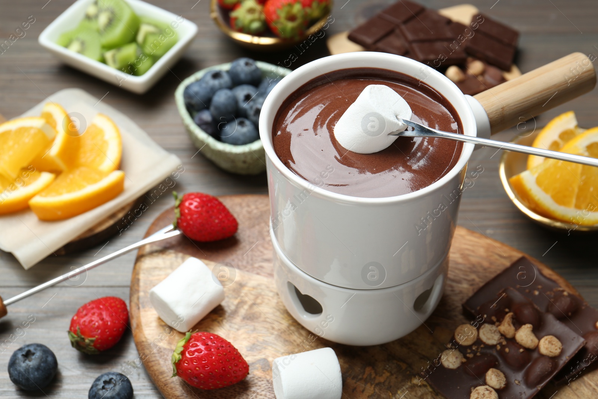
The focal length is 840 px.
Prompt: What's farther from the viewpoint: the orange slice at <76, 192> or the melted chocolate in pot?
Response: orange slice

Prompt: Could you estimate how far the bowl of blueberries at <228, 111> is from the camera in metres?
Response: 0.548

Prompt: Work out whether the white marshmallow on fork at <372, 120> or the green ceramic bowl at <219, 148> is the more distant one.
Response: green ceramic bowl

Prompt: How far does the camera sit from point <249, 323> in metres?
Response: 0.456

Prompt: Which of point <18, 37> or the red strawberry at <208, 361> is the shorter distance from the camera?
Response: red strawberry at <208, 361>

Prompt: I'd like to know which is nearer the camera: point <222, 147> or point <387, 328>.
Response: point <387, 328>

